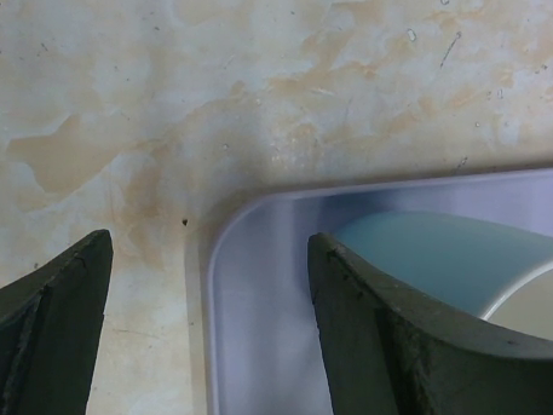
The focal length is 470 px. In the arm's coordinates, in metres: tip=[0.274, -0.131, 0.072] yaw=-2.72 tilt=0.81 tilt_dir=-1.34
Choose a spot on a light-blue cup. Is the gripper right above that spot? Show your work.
Light-blue cup: pixel (468, 263)
Where the gripper would land: (184, 218)
Gap right in the picture: about 0.072 m
Gap up in the picture: about -0.003 m
Picture right, in the arm's axes = (cos(yaw), sin(yaw)) = (cos(-2.72), sin(-2.72)) = (-0.912, -0.409)
Picture up, in the arm's axes = (-sin(yaw), cos(yaw)) = (0.409, -0.912)
Move = gap right * picture right + gap up * picture up = 0.072 * (-0.912, -0.409) + (-0.003) * (0.409, -0.912) = (-0.067, -0.027) m
New position = tip + move = (0.274, -0.131) + (-0.067, -0.027) = (0.207, -0.158) m
Length of the move = sqrt((-0.067)^2 + (-0.027)^2) = 0.072 m
Lined up (within 0.02 m)? 0.072 >= 0.02, so no
